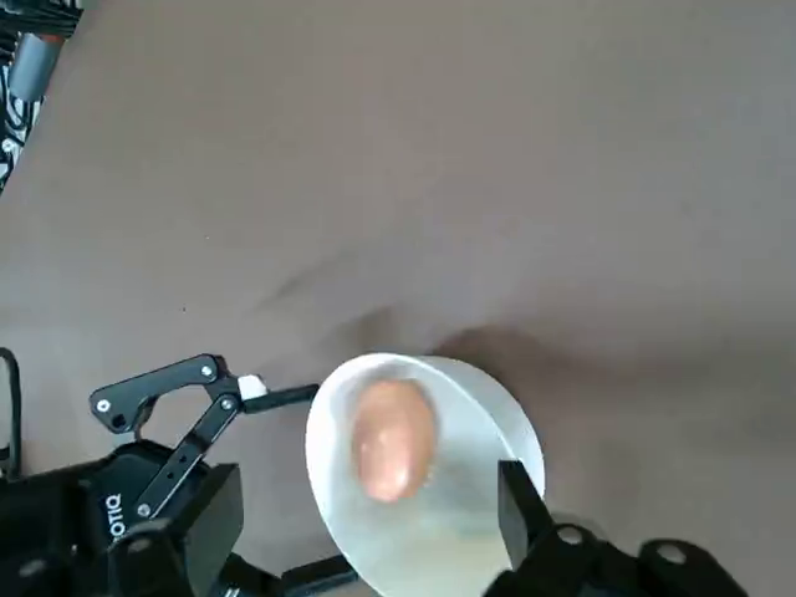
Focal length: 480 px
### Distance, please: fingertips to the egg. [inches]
~2.1 in.

